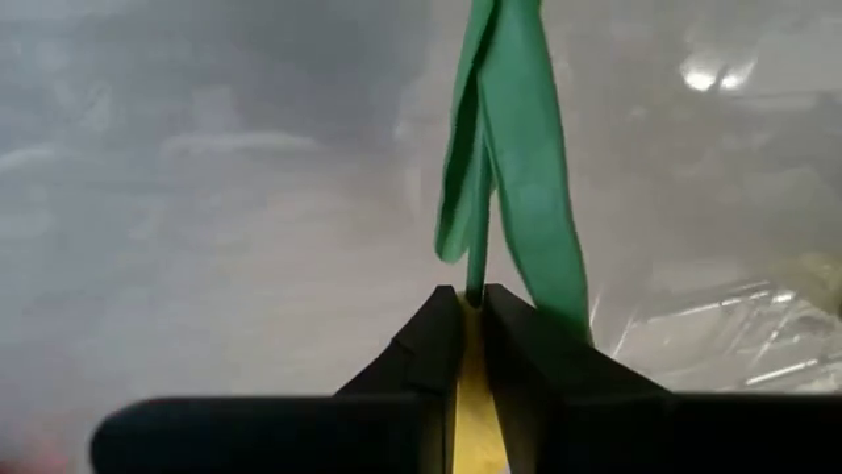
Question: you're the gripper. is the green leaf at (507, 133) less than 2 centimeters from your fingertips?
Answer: No.

